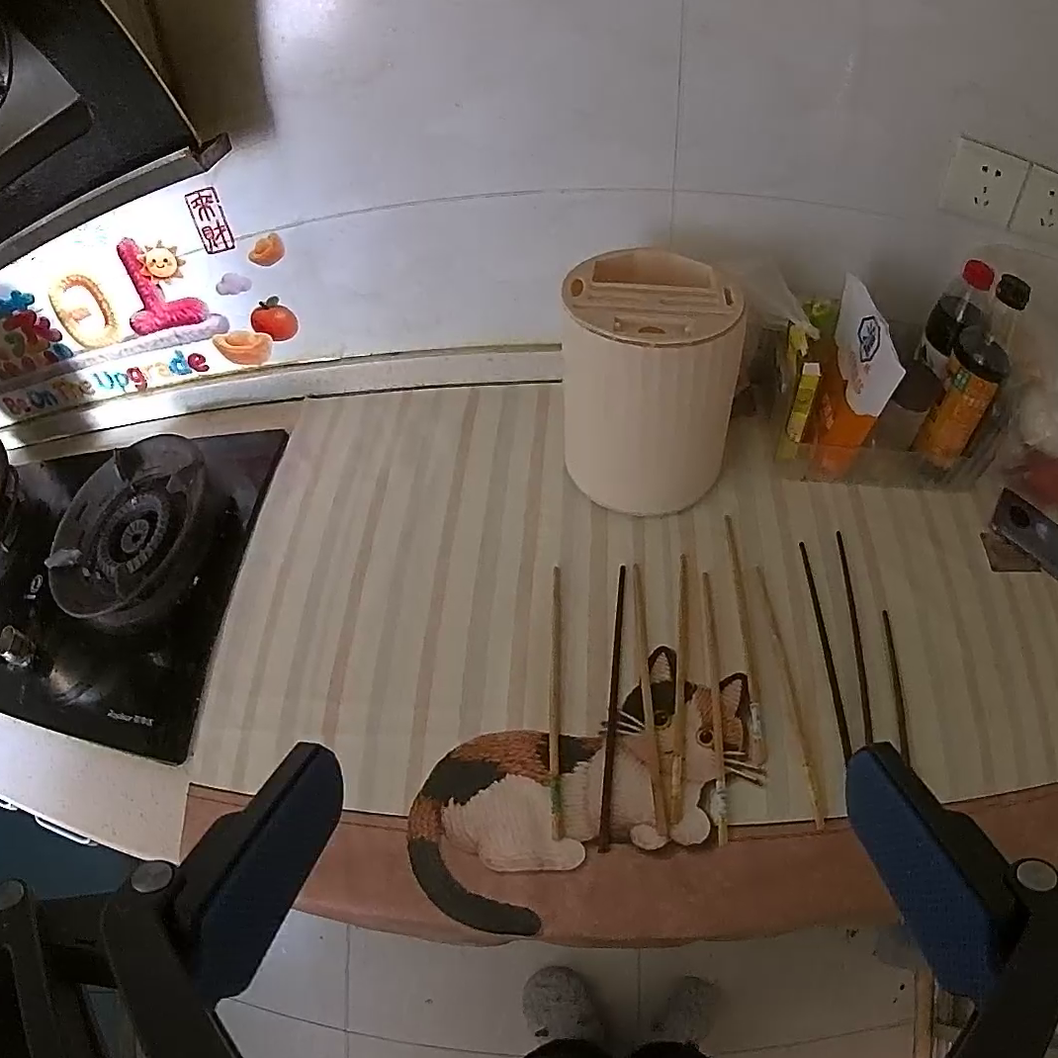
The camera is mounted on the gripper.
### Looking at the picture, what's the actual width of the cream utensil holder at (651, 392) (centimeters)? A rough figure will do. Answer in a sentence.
To fit around the cream utensil holder at (651, 392), the fingers should spread 14 centimeters.

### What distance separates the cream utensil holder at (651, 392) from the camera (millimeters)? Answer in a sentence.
Looking through the camera, the cream utensil holder at (651, 392) is about 417 millimeters away.

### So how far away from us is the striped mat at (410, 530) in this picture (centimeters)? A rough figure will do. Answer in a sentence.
The distance between the lens and the striped mat at (410, 530) is 54 centimeters.

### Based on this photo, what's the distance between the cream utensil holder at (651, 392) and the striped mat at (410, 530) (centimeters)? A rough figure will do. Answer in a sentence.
Taking depth into account, the cream utensil holder at (651, 392) and the striped mat at (410, 530) are 26 centimeters apart.

